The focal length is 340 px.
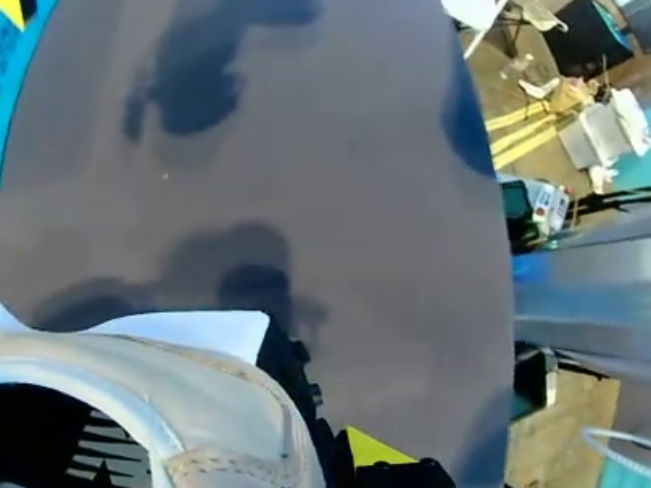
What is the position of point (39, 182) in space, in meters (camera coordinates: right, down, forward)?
(-0.326, -0.088, 0.288)

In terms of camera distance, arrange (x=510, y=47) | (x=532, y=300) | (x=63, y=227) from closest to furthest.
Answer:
(x=63, y=227) → (x=532, y=300) → (x=510, y=47)

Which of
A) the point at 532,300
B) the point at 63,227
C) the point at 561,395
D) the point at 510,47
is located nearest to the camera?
the point at 63,227

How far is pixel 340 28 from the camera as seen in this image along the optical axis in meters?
0.399

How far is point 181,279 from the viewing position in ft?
1.018

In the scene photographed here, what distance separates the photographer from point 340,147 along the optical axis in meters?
0.368

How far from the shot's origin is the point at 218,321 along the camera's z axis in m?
0.118

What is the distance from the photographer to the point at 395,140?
1.261ft

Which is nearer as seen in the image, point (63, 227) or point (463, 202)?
point (63, 227)

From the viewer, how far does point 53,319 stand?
271 millimetres

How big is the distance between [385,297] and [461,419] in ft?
0.607

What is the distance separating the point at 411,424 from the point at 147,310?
31.1 cm

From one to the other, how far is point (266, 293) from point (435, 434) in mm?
256

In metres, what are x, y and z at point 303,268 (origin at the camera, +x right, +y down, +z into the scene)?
(-0.022, 0.024, 0.338)

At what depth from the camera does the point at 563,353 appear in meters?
0.632

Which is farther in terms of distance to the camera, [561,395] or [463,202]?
[561,395]

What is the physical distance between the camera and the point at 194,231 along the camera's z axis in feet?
1.051

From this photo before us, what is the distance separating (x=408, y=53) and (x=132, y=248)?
1.387 feet

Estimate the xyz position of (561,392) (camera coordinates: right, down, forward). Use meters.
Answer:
(1.212, 0.689, 1.299)

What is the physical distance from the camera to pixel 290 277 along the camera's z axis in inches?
13.14

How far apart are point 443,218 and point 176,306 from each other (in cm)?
30.7

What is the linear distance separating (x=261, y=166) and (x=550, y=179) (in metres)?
1.675
